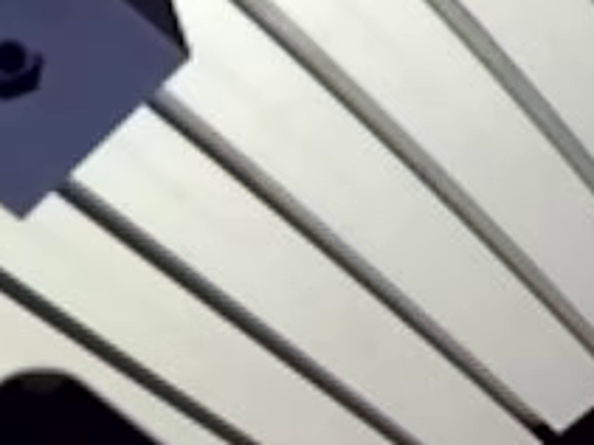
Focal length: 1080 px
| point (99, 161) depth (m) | 0.400 |
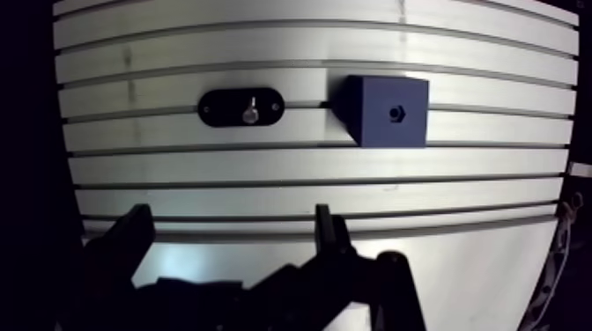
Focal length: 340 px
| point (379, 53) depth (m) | 0.383 |
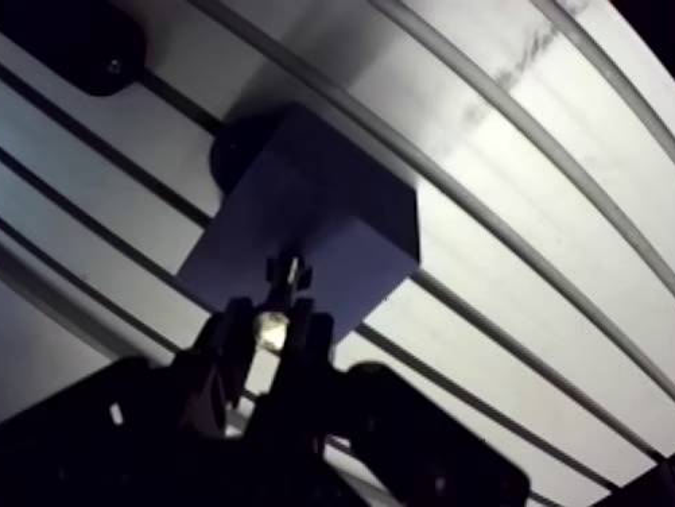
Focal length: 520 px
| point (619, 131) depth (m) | 0.226 |
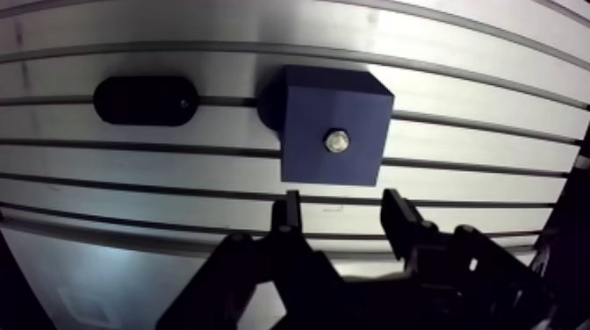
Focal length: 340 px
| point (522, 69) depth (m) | 0.273 |
